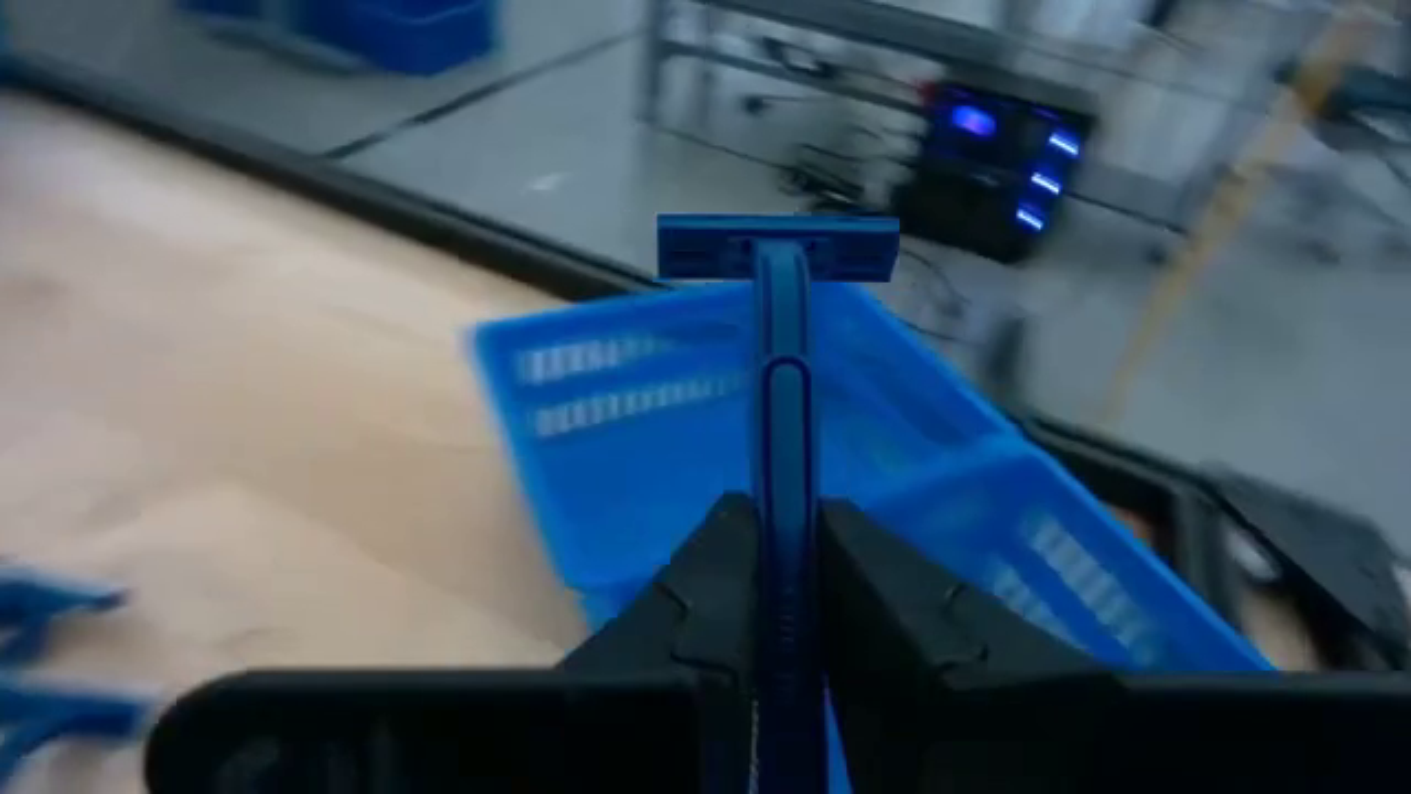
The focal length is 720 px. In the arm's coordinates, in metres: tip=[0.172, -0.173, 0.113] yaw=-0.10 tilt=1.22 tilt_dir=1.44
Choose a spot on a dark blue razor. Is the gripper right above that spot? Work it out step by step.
Dark blue razor: pixel (768, 376)
Where the gripper would land: (778, 523)
Offset right in the image: about -0.003 m
Offset up in the image: about 0.012 m
Image right, in the arm's axes = (cos(yaw), sin(yaw)) = (cos(-0.10), sin(-0.10)) = (0.995, -0.100)
Image up, in the arm's axes = (-sin(yaw), cos(yaw)) = (0.100, 0.995)
Move = offset right * image right + offset up * image up = -0.003 * (0.995, -0.100) + 0.012 * (0.100, 0.995) = (-0.002, 0.012) m
Target = tip + move = (0.172, -0.173) + (-0.002, 0.012) = (0.170, -0.161) m
Length of the move = sqrt((-0.002)^2 + 0.012^2) = 0.012 m
Lined up (within 0.02 m)? 0.012 < 0.02, so yes
